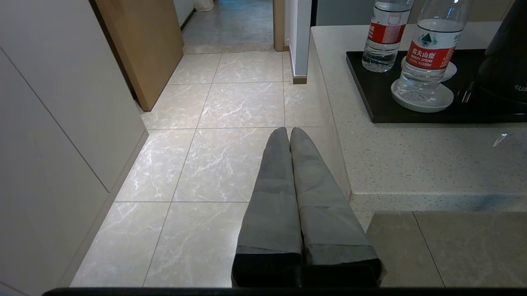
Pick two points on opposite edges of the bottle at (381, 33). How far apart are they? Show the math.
Physical size ≈ 6.1 cm
Opposite edges: (369, 30), (401, 38)
Size in the image = √((401 − 369)² + (38 − 30)²) = 33 px
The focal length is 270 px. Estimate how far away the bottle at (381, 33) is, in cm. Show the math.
Distance from the camera = focal length × physical size / size in the image = 270 × 6.1 / 33 = 49.9 cm
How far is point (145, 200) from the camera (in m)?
1.409
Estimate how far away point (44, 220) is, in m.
0.978
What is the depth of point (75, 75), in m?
1.159
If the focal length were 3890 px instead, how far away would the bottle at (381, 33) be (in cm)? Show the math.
Distance from the camera = focal length × physical size / size in the image = 3890 × 6.1 / 33 = 719.1 cm
